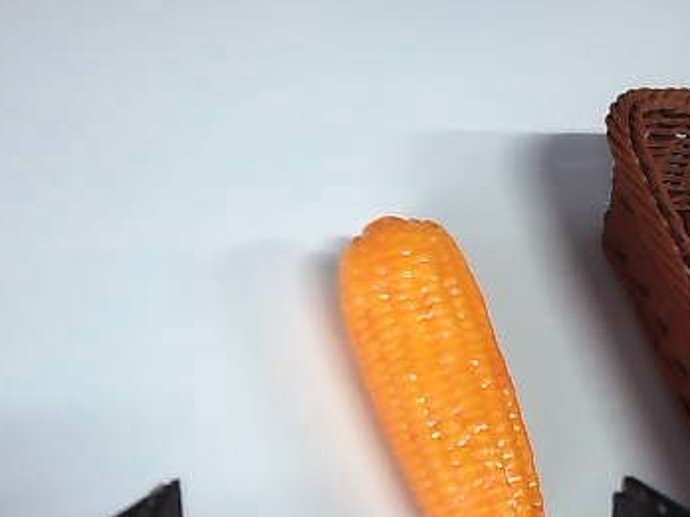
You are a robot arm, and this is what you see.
Does the camera see pixel (472, 393) from a shorter distance than pixel (520, 56)? yes
Let me know whether pixel (58, 34) is farther from the camera than 40 inches. no
Say whether pixel (290, 6) is located less than 7 inches from the camera that shot this. no
From where this photo was taken, how far away is pixel (637, 252), in inches? Leave out the unit. 15.2
depth from camera for pixel (520, 242)
Report lengths in inches. Leave out the unit. 16.4
Please tell me the depth of pixel (490, 286) as seen from the camera. Report lengths in inches. Leave out the unit. 15.6
